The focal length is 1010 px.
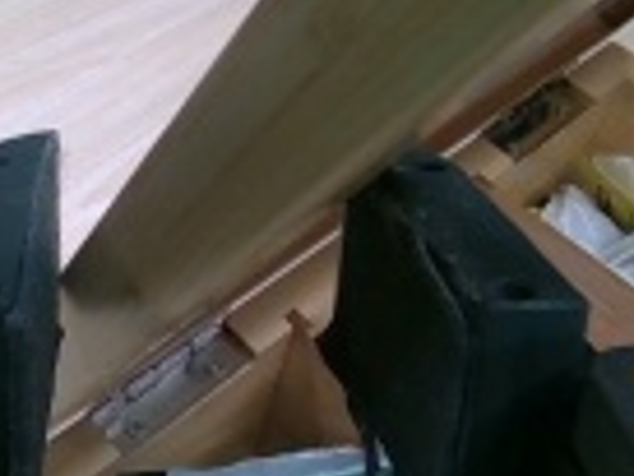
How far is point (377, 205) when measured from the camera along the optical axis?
0.094m

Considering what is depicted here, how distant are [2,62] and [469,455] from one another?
33.1cm

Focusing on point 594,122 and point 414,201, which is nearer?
point 414,201

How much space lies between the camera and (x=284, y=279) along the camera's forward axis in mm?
239

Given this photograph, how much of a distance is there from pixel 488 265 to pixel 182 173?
2.6cm

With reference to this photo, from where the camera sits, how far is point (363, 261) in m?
0.098

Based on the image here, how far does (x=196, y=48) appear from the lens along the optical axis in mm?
397

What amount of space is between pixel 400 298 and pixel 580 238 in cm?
21.5

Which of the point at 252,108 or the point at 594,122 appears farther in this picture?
the point at 594,122

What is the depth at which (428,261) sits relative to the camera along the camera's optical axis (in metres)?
0.086

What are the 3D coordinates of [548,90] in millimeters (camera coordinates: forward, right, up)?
(304, 65, 43)

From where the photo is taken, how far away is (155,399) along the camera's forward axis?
0.708 feet

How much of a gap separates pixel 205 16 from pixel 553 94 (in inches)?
6.47

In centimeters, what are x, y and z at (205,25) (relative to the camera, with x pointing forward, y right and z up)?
(40.8, -4.6, 8.7)

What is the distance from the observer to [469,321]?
0.079m

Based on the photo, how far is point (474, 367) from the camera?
79 millimetres

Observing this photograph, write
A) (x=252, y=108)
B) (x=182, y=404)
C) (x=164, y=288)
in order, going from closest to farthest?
(x=252, y=108)
(x=164, y=288)
(x=182, y=404)

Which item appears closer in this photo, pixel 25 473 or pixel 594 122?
pixel 25 473

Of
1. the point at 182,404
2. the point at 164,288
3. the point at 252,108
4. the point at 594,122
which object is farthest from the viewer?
the point at 594,122

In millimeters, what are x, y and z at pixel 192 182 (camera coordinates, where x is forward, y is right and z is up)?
(87, -11, 5)

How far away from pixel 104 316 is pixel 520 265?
51 mm

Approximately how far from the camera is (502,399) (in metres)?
0.080
